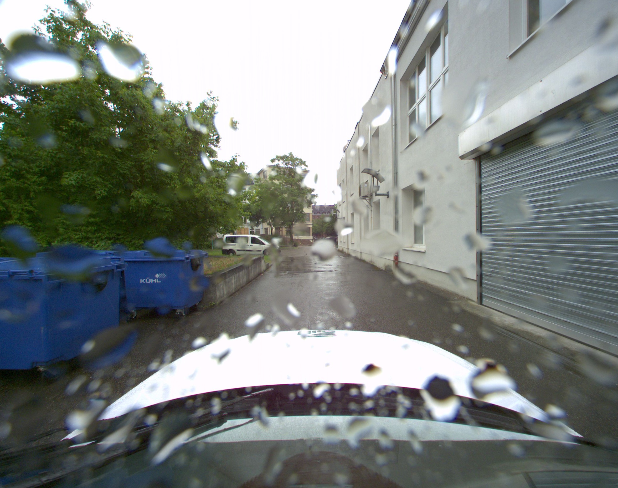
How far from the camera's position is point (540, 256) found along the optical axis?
3.75 meters

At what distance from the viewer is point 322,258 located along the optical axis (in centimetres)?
1642

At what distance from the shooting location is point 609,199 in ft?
9.47

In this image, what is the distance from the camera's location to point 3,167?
5.93 m

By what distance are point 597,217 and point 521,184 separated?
1.22m

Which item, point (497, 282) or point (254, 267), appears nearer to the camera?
point (497, 282)

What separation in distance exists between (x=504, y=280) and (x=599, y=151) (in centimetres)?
238

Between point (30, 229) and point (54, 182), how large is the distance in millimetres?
1412

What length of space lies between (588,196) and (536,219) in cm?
74

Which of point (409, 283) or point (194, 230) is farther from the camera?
point (194, 230)

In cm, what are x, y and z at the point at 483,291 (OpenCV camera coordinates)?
(365, 103, 494)

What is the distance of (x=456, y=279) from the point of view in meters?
5.90

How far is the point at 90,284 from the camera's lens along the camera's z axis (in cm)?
278

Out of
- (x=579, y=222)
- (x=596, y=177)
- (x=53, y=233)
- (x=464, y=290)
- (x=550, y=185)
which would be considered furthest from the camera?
(x=53, y=233)

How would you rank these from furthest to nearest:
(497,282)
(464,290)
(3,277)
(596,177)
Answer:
1. (464,290)
2. (497,282)
3. (596,177)
4. (3,277)

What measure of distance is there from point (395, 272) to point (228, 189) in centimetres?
825

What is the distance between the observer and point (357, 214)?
15436mm

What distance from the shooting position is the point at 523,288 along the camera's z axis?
13.3 feet

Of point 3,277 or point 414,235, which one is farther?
point 414,235

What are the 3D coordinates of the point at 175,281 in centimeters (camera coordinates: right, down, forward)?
(-258, 72, 432)

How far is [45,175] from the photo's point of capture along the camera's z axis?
6.52 meters

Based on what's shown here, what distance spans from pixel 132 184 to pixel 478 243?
406 inches

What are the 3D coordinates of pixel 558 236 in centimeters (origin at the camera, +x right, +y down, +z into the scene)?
(369, -9, 347)
